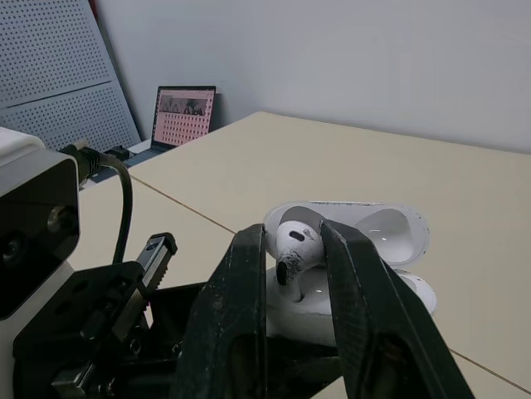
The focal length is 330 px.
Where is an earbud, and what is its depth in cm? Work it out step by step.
Pixel: (299, 244)
Endpoints: (299, 222), (299, 301)
Span in pixels = 301 - 222 = 79 px
Actual span ≈ 2.3 cm
Depth = focal length * actual span / span in pixels = 330 * 2.3 / 79 = 9.6 cm
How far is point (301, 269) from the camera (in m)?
0.089
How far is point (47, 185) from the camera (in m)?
0.098
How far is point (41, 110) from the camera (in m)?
1.212
